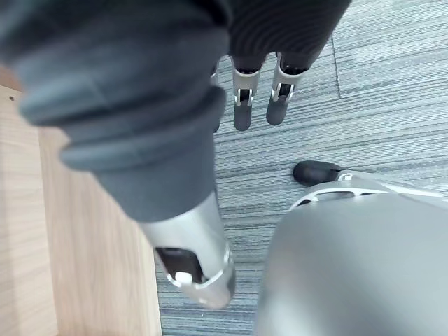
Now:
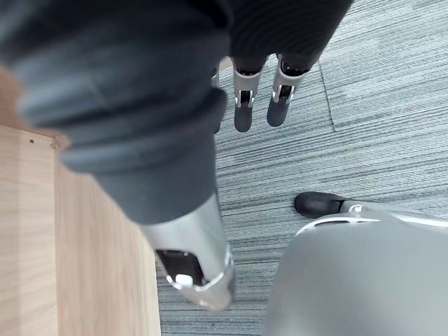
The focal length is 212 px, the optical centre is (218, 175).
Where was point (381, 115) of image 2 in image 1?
[389, 83]
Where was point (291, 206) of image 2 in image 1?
[290, 174]
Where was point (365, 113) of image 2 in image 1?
[373, 80]
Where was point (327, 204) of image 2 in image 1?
[326, 174]
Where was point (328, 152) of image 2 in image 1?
[331, 120]
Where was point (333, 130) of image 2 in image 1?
[339, 97]
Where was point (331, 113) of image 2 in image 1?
[338, 78]
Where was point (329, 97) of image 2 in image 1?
[337, 61]
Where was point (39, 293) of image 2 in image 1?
[31, 257]
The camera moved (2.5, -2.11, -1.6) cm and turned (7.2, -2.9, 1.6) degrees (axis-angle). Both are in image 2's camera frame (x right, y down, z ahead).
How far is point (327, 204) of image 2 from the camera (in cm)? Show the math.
Match in image 1: (326, 174)
Lens distortion: small
Corrected for the turn = (326, 174) rotated by (-7.2, 2.9, -1.6) degrees = (341, 198)
Disparity in x = 341 - 327 = 14 px
Pixels from centre = 341 - 218 = 123 px
Depth = (focal length * move right - pixels from centre * move ahead) / disparity = (212 * 2.5 - 123 * (-1.6)) / 14 = (530 - (-196.8)) / 14 = 726.8 / 14 = 51.9 cm
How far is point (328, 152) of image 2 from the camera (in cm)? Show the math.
Match in image 1: (331, 120)
Lens distortion: small
Corrected for the turn = (331, 120) rotated by (-7.2, 2.9, -1.6) degrees = (341, 143)
Disparity in x = 341 - 328 = 13 px
Pixels from centre = 341 - 218 = 123 px
Depth = (focal length * move right - pixels from centre * move ahead) / disparity = (212 * 2.5 - 123 * (-1.6)) / 13 = (530 - (-196.8)) / 13 = 726.8 / 13 = 55.9 cm
